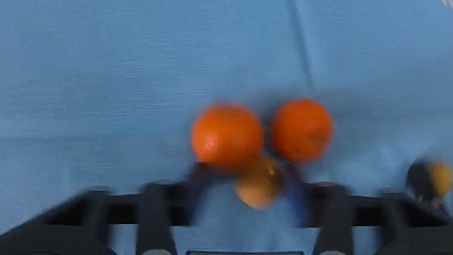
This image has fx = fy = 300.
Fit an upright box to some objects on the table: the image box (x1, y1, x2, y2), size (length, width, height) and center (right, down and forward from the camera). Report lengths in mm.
orange fruit: [235, 157, 281, 209], [26, 21, 19], [15, 30, 159] mm
orange fruit: [272, 99, 333, 163], [33, 32, 21], [42, 4, 167] mm

